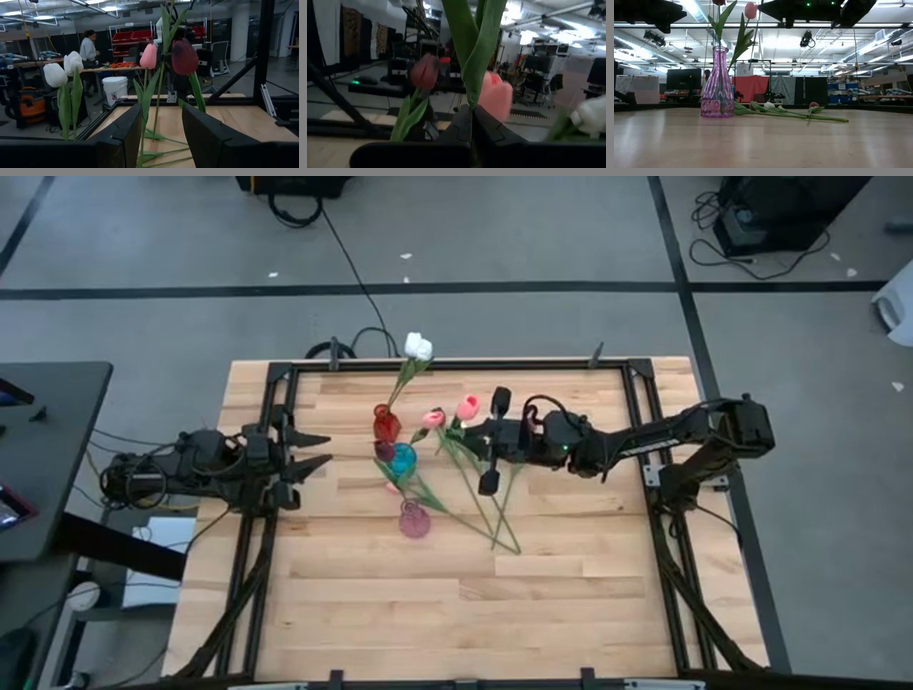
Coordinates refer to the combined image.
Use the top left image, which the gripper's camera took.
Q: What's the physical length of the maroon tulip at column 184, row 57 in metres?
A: 0.044m
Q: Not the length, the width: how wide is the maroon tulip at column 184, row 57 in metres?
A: 0.031m
